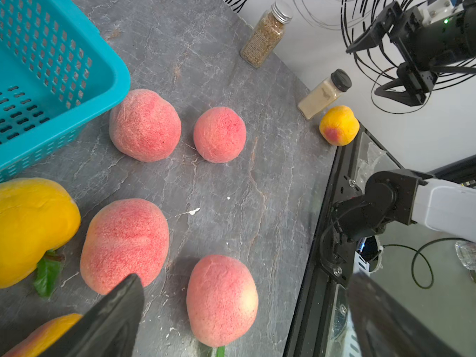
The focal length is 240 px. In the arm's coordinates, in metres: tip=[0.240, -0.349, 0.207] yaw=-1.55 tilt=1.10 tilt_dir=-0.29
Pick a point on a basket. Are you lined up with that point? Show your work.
Basket: at (16, 72)
Spot straight below the gripper: (144, 295)
Offset right in the image ≈ -0.179 m
Offset up in the image ≈ 0.200 m
Image right, in the arm's axes = (cos(yaw), sin(yaw)) = (cos(-1.55), sin(-1.55)) = (0.021, -1.000)
Image up, in the arm's axes = (-sin(yaw), cos(yaw)) = (1.000, 0.021)
Move = offset right × image right + offset up × image up = -0.179 × (0.021, -1.000) + 0.200 × (1.000, 0.021) = (0.196, 0.183) m
Target = tip + move = (0.240, -0.349) + (0.196, 0.183) = (0.436, -0.166) m
Length of the move = √(0.196² + 0.183²) = 0.268 m
Lined up (within 0.02 m)? 0.268 ≥ 0.02, so no
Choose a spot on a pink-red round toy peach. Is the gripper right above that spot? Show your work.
Pink-red round toy peach: at (145, 123)
Spot straight below the gripper: (144, 295)
Offset right in the image ≈ -0.042 m
Offset up in the image ≈ 0.146 m
Image right, in the arm's axes = (cos(yaw), sin(yaw)) = (cos(-1.55), sin(-1.55)) = (0.021, -1.000)
Image up, in the arm's axes = (-sin(yaw), cos(yaw)) = (1.000, 0.021)
Move = offset right × image right + offset up × image up = -0.042 × (0.021, -1.000) + 0.146 × (1.000, 0.021) = (0.145, 0.045) m
Target = tip + move = (0.240, -0.349) + (0.145, 0.045) = (0.385, -0.304) m
Length of the move = √(0.145² + 0.045²) = 0.152 m
Lined up (within 0.02 m)? 0.152 ≥ 0.02, so no
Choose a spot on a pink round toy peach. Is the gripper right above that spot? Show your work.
Pink round toy peach: at (220, 132)
Spot straight below the gripper: (144, 295)
Offset right in the image ≈ 0.044 m
Offset up in the image ≈ 0.166 m
Image right, in the arm's axes = (cos(yaw), sin(yaw)) = (cos(-1.55), sin(-1.55)) = (0.021, -1.000)
Image up, in the arm's axes = (-sin(yaw), cos(yaw)) = (1.000, 0.021)
Move = offset right × image right + offset up × image up = 0.044 × (0.021, -1.000) + 0.166 × (1.000, 0.021) = (0.167, -0.041) m
Target = tip + move = (0.240, -0.349) + (0.167, -0.041) = (0.407, -0.390) m
Length of the move = √(0.167² + (-0.041)²) = 0.172 m
Lined up (within 0.02 m)? 0.172 ≥ 0.02, so no
